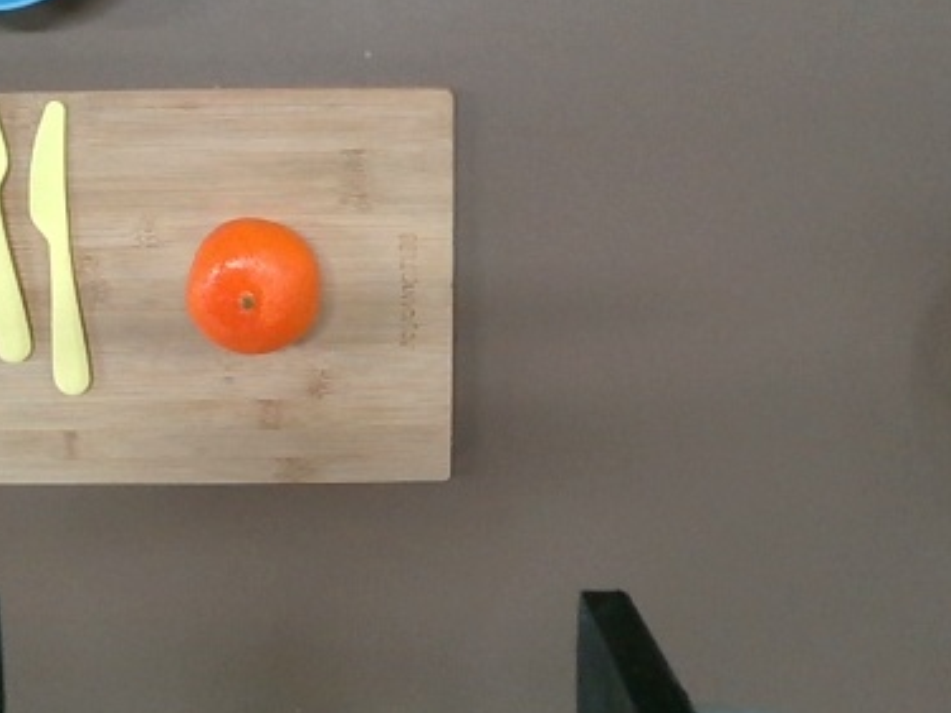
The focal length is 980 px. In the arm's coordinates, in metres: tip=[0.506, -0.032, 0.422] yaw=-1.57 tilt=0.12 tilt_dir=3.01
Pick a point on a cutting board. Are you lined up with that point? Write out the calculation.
Cutting board: at (350, 168)
Where the gripper would land: (347, 203)
Gap right in the image: about 0.002 m
Gap up in the image: about 0.020 m
Image right, in the arm's axes = (cos(yaw), sin(yaw)) = (cos(-1.57), sin(-1.57)) = (0.001, -1.000)
Image up, in the arm's axes = (-sin(yaw), cos(yaw)) = (1.000, 0.001)
Move = gap right * image right + gap up * image up = 0.002 * (0.001, -1.000) + 0.020 * (1.000, 0.001) = (0.020, -0.002) m
New position = tip + move = (0.506, -0.032) + (0.020, -0.002) = (0.526, -0.034) m
Length of the move = sqrt(0.020^2 + (-0.002)^2) = 0.02010 m
Lined up (within 0.02 m)? 0.02010 >= 0.02, so no
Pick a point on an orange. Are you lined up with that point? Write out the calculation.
Orange: at (254, 271)
Where the gripper would land: (347, 203)
Gap right in the image: about -0.049 m
Gap up in the image: about -0.027 m
Image right, in the arm's axes = (cos(yaw), sin(yaw)) = (cos(-1.57), sin(-1.57)) = (0.001, -1.000)
Image up, in the arm's axes = (-sin(yaw), cos(yaw)) = (1.000, 0.001)
Move = gap right * image right + gap up * image up = -0.049 * (0.001, -1.000) + (-0.027) * (1.000, 0.001) = (-0.027, 0.049) m
New position = tip + move = (0.506, -0.032) + (-0.027, 0.049) = (0.479, 0.017) m
Length of the move = sqrt((-0.027)^2 + 0.049^2) = 0.056 m
Lined up (within 0.02 m)? 0.056 >= 0.02, so no
